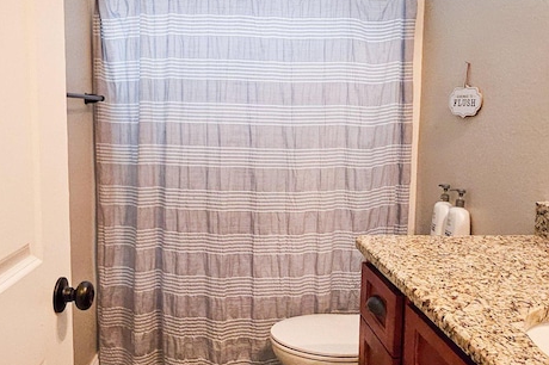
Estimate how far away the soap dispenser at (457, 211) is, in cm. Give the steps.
Endpoints: (458, 189), (458, 237)
Physical span ≈ 15.9 cm
Apparent span = 237 − 189 = 48 px
Focal length ≈ 630 px
Distance = focal length × physical span / apparent span = 630 × 15.9 / 48 = 208.7 cm
